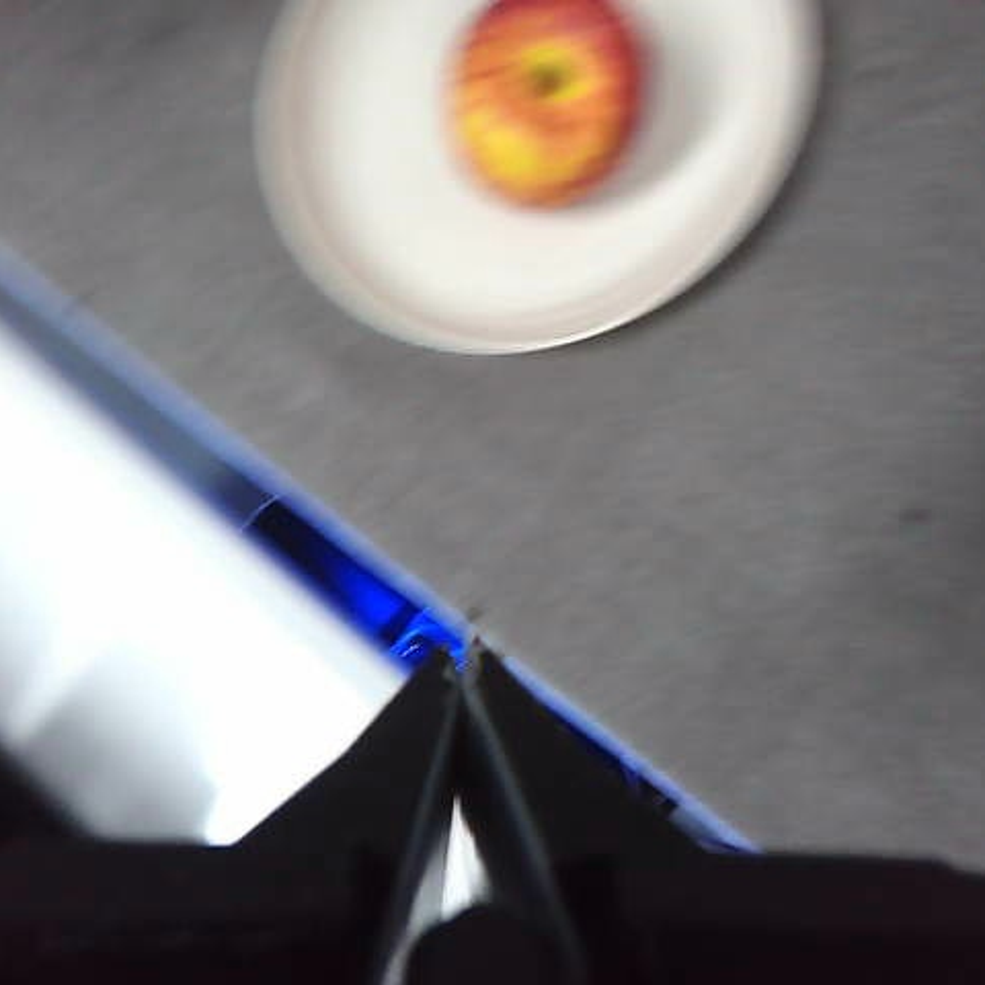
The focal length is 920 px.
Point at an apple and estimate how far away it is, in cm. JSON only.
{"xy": [548, 70], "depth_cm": 31.5}
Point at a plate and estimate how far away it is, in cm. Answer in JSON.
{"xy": [452, 267], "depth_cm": 37.1}
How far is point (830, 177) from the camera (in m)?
0.345
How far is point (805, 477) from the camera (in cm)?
33.7
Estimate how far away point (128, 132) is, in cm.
40.6
